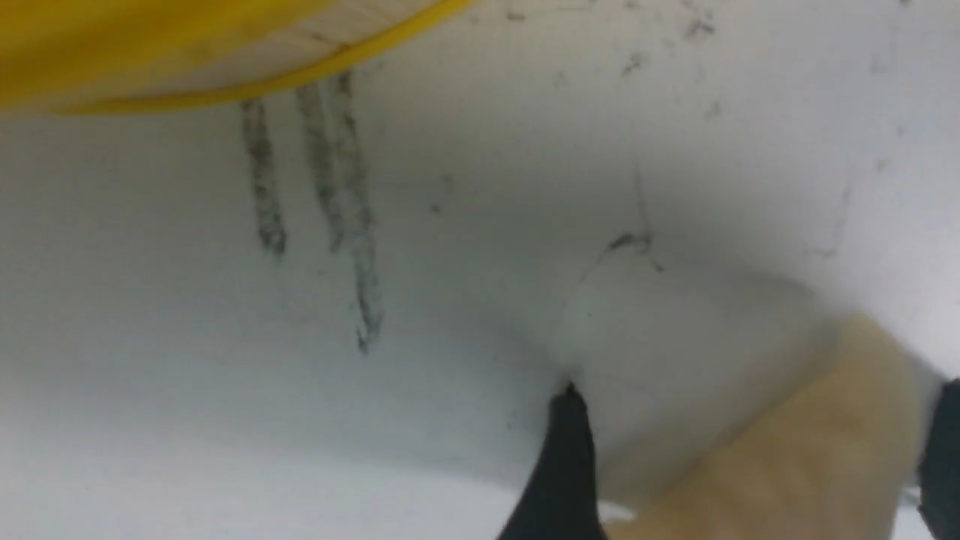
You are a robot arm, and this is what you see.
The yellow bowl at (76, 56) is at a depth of 10.2 cm.
